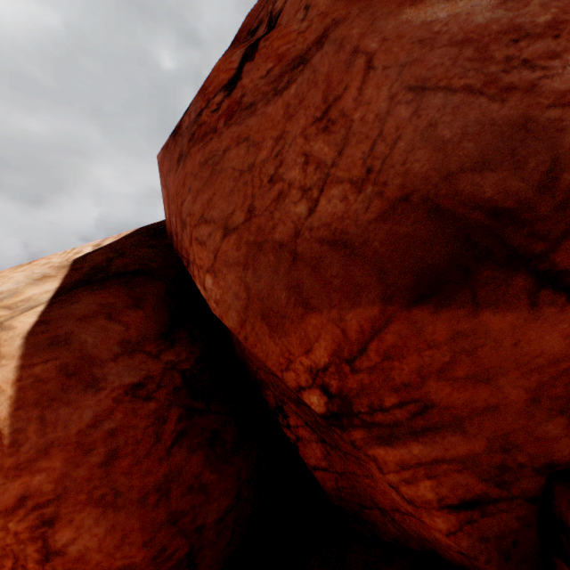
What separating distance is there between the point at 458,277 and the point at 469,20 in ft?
10.1

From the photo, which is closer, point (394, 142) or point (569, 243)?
point (569, 243)

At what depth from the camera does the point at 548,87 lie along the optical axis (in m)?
2.77

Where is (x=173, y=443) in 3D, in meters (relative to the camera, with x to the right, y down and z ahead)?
(-2.27, 3.22, 5.78)

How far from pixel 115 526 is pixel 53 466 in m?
1.49

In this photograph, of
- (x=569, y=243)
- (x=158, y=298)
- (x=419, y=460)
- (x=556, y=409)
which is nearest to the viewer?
(x=569, y=243)

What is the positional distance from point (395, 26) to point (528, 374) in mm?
4789

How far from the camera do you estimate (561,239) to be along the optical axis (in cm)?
273

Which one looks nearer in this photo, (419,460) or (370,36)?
(419,460)

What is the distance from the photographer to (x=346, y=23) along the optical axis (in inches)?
177

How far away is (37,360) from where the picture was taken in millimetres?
5344

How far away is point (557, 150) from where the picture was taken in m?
2.67

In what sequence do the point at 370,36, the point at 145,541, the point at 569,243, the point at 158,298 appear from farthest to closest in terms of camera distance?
the point at 158,298, the point at 145,541, the point at 370,36, the point at 569,243

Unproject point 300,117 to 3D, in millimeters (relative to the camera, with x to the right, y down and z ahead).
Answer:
(264, -2839, 4820)

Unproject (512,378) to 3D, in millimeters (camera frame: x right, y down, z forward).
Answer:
(2584, 1067, 3236)

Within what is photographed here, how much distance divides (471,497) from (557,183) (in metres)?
3.96

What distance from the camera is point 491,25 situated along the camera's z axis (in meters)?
3.25

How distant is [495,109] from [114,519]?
26.4ft

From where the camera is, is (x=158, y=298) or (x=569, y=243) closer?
(x=569, y=243)

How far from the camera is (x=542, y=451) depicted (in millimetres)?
3492

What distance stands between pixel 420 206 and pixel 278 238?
7.16ft

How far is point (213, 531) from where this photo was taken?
5.99 meters

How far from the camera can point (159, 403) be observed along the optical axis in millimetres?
5844
